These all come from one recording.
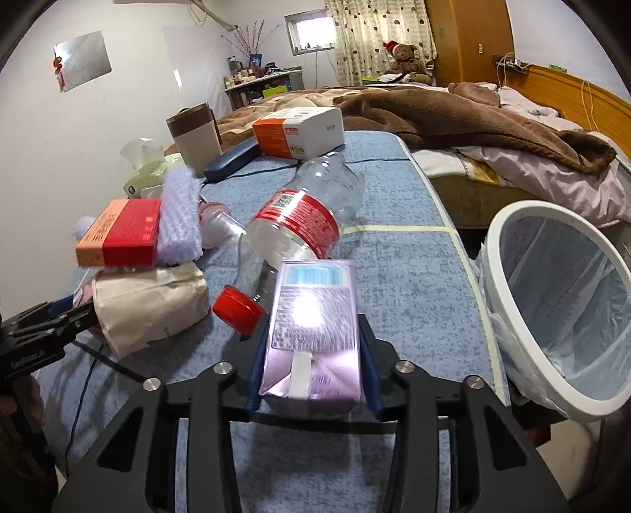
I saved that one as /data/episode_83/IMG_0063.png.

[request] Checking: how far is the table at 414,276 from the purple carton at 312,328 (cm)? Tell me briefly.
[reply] Somewhere around 10 centimetres.
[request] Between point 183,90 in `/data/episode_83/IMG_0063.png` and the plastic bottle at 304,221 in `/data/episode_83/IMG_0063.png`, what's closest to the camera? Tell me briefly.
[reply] The plastic bottle at 304,221 in `/data/episode_83/IMG_0063.png` is closer to the camera.
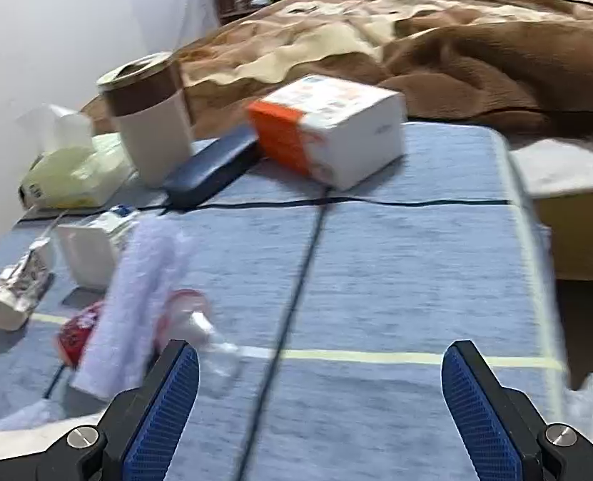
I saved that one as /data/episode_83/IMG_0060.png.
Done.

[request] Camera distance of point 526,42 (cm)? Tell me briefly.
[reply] That's 56 centimetres.
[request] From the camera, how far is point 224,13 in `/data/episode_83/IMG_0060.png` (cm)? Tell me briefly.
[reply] I'd estimate 235 centimetres.
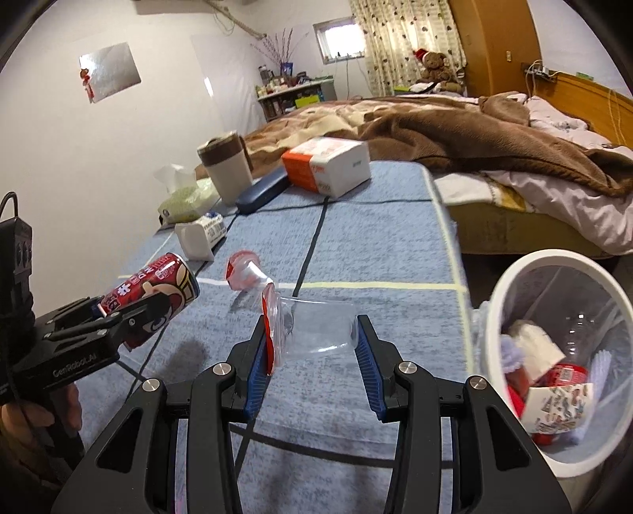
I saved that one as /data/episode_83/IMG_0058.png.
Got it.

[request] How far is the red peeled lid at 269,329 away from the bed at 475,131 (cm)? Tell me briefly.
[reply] Roughly 66 centimetres in a straight line.
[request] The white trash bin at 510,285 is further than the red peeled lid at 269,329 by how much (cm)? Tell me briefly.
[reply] 7 centimetres behind.
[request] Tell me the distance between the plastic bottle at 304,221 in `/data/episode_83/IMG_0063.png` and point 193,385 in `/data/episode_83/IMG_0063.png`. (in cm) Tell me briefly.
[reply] About 11 centimetres, straight-line.
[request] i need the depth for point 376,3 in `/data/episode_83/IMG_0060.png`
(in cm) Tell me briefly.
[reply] Roughly 135 centimetres.
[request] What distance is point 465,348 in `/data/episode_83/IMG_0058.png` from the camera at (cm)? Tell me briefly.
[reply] Estimated at 15 centimetres.
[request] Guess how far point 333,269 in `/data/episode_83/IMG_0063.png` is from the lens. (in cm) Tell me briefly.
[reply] Point 333,269 in `/data/episode_83/IMG_0063.png` sits about 12 centimetres away.
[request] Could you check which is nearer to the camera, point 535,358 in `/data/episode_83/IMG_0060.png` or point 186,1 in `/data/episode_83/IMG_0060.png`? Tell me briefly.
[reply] Point 535,358 in `/data/episode_83/IMG_0060.png`.
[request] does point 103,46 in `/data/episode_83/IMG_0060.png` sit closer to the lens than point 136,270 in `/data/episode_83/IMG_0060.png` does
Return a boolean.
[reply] false
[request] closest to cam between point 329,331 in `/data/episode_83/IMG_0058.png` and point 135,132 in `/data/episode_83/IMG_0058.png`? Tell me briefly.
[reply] Point 329,331 in `/data/episode_83/IMG_0058.png` sits closer.
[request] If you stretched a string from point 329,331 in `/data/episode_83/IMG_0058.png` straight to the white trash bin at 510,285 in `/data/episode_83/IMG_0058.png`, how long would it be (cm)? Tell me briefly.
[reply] Roughly 18 centimetres in a straight line.
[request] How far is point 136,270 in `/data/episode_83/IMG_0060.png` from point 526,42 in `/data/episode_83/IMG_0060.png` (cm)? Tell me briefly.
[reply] It comes to 64 centimetres.
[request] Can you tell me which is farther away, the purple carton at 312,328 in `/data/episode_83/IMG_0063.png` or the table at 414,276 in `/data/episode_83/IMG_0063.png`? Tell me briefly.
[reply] Probably the table.
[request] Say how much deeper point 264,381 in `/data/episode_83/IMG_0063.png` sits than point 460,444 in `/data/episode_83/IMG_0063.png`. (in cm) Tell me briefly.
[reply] 3 centimetres.
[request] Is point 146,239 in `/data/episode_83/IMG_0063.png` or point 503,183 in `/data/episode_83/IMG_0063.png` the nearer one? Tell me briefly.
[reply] Point 146,239 in `/data/episode_83/IMG_0063.png`, I think.
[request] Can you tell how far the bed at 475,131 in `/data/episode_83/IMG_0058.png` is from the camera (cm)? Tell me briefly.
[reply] Depth: 45 centimetres.
